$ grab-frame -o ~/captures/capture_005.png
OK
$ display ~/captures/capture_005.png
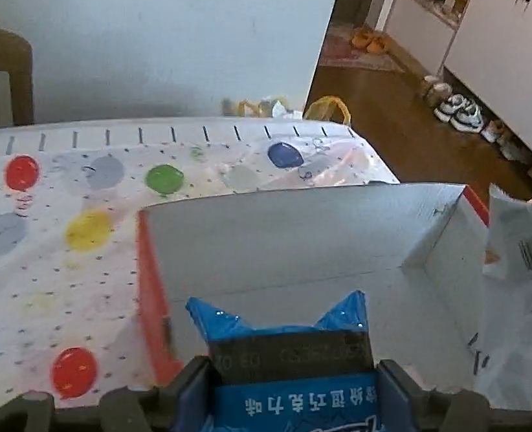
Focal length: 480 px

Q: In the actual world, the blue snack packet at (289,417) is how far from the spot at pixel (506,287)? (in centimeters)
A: ~13.9 cm.
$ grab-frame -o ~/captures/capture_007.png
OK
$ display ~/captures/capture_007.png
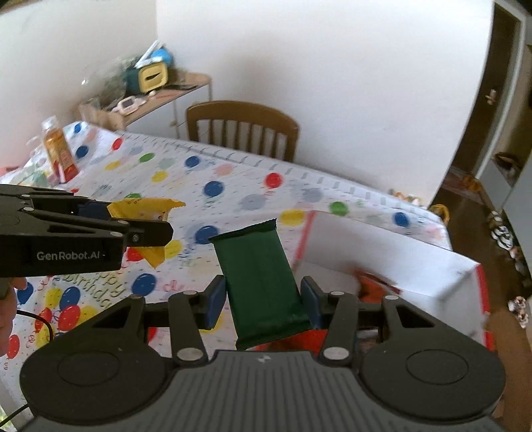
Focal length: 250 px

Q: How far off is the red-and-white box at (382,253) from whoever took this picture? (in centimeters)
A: ~31.6 cm.
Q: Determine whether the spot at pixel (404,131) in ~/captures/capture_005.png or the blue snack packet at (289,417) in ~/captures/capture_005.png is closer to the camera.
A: The blue snack packet at (289,417) in ~/captures/capture_005.png.
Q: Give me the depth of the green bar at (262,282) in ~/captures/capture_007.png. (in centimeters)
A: ~13.2 cm.
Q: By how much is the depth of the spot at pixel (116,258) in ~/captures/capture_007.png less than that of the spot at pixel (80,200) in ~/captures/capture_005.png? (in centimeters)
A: 31.6 cm.
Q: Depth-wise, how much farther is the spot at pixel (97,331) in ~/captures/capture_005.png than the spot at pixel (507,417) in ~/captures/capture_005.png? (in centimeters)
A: ~26.0 cm.
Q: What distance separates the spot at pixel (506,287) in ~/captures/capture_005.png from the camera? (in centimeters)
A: ~21.0 cm.
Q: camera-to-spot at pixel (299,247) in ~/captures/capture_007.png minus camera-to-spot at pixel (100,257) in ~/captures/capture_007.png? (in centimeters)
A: ~16.4 cm.
